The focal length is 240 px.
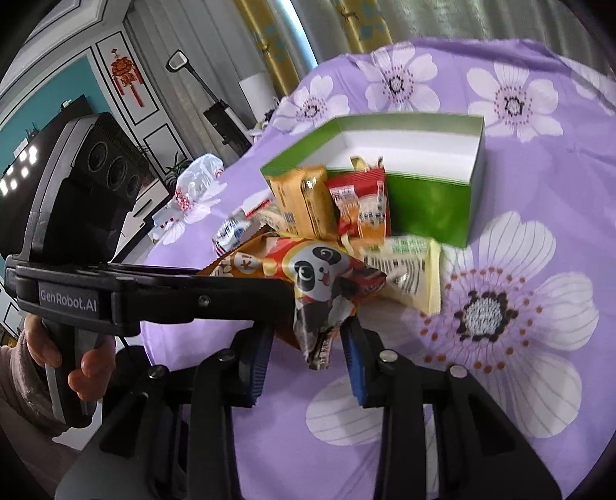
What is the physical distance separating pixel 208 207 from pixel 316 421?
0.441 metres

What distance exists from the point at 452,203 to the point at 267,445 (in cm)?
23.3

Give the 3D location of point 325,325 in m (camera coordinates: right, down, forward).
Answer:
(0.007, 0.031, 0.096)

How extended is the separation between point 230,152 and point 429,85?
1.766 m

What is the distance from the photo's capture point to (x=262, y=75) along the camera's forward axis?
982mm

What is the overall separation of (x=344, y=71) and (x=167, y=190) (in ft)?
6.599

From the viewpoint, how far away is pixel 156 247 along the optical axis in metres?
0.434

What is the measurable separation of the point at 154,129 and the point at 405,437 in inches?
106.49

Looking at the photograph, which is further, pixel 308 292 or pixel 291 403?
pixel 291 403

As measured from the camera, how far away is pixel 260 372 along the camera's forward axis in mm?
78

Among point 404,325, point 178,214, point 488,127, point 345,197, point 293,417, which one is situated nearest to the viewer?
point 293,417

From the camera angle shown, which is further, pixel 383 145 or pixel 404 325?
pixel 383 145

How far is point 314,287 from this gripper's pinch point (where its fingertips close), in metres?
0.038

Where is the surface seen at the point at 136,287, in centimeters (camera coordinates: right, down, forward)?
(-5.6, 1.2, 6.1)

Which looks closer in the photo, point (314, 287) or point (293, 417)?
point (314, 287)

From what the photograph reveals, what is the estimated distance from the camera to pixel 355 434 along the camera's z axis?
0.375ft

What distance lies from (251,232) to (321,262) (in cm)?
18.4

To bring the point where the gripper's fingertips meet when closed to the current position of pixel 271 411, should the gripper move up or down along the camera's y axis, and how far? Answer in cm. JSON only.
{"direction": "down", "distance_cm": 8.2}

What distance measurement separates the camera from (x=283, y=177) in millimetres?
254

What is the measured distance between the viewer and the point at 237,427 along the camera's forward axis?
140mm

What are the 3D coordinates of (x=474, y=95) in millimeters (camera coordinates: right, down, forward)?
(366, -345, 338)

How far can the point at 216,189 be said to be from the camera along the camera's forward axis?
0.515m

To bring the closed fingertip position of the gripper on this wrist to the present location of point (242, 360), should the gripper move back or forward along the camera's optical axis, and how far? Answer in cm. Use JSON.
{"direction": "back", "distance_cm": 5.4}

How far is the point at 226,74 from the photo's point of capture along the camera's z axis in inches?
46.98

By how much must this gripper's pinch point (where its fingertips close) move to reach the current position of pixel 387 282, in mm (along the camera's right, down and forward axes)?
(55, -14, 35)

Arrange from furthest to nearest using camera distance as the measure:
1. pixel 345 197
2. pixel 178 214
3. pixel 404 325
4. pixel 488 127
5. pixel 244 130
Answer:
pixel 244 130, pixel 178 214, pixel 488 127, pixel 345 197, pixel 404 325

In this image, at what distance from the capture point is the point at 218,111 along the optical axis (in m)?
1.186
